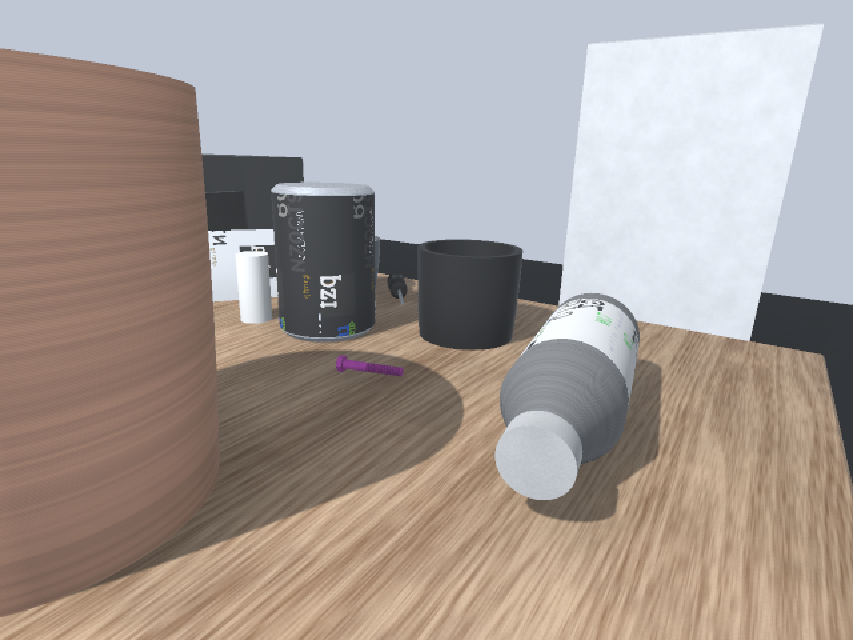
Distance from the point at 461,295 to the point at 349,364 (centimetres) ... 9.1
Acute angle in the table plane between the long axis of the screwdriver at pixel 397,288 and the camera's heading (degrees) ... 8
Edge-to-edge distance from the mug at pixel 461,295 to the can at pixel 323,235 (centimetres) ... 3.3
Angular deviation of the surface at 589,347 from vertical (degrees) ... 73
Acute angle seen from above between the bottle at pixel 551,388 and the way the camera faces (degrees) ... 24
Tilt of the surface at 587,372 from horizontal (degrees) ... 34
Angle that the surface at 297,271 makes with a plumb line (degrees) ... 0
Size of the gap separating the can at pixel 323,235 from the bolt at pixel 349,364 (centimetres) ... 4.4
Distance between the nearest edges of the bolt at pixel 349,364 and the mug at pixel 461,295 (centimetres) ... 6.1
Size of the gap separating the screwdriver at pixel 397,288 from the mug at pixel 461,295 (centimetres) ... 3.3
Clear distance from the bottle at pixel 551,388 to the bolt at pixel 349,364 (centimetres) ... 7.8
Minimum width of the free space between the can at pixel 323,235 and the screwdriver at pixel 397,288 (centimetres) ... 3.4
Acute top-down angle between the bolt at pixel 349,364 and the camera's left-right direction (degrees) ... 16
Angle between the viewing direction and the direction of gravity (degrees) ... 72
